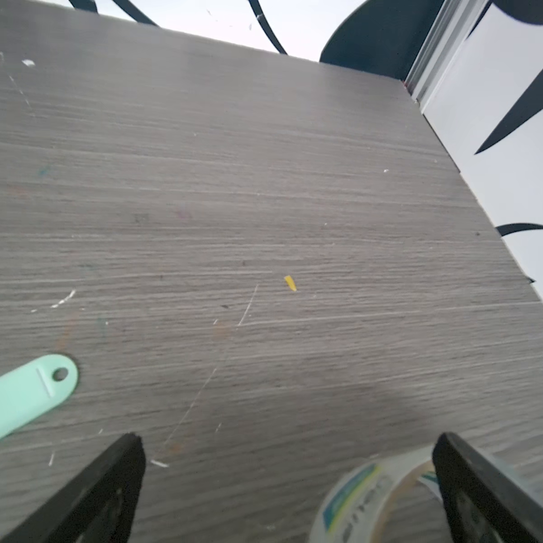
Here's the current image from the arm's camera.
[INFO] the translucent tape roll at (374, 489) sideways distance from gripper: 0.029 metres to the right.
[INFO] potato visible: No.
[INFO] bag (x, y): No bag visible.
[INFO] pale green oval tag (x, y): (1, 408)
